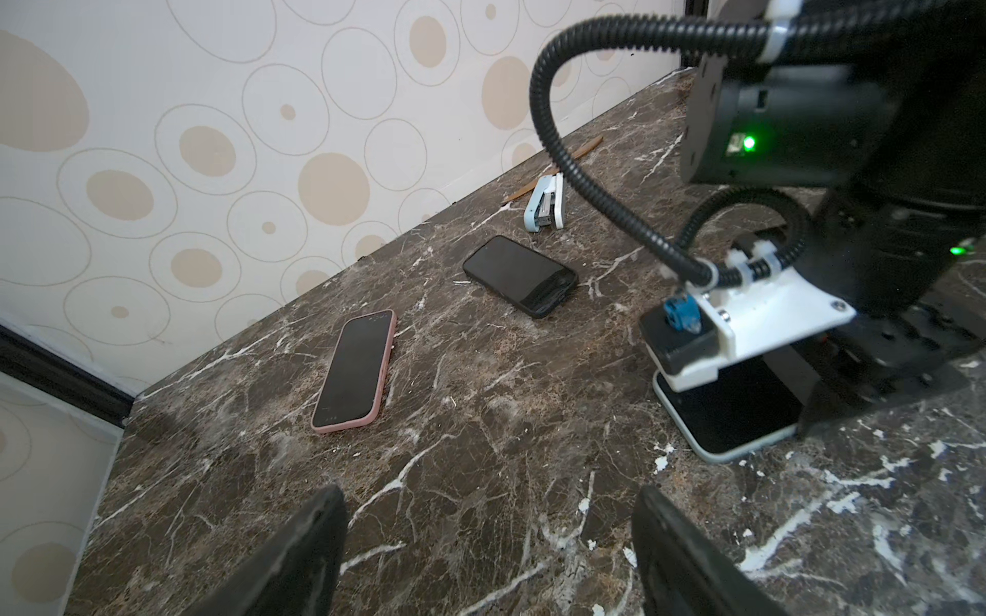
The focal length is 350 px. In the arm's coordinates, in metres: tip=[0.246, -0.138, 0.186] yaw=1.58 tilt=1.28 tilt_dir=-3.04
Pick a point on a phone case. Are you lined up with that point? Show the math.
Phone case: pixel (367, 418)
Spot straight below the gripper: (571, 609)
Offset right in the picture ~ -0.176 m
Offset up in the picture ~ 0.147 m
Picture right, in the arm's axes = (cos(yaw), sin(yaw)) = (cos(1.58), sin(1.58)) = (-0.009, 1.000)
Picture up, in the arm's axes = (-sin(yaw), cos(yaw)) = (-1.000, -0.009)
Move = offset right * picture right + offset up * picture up = -0.176 * (-0.009, 1.000) + 0.147 * (-1.000, -0.009) = (-0.145, -0.177) m
Goal = tip + move = (0.246, -0.138) + (-0.145, -0.177) = (0.101, -0.315) m
Distance to move = sqrt((-0.145)**2 + (-0.177)**2) = 0.229 m
Lined up (within 0.02 m)? 0.229 >= 0.02, so no
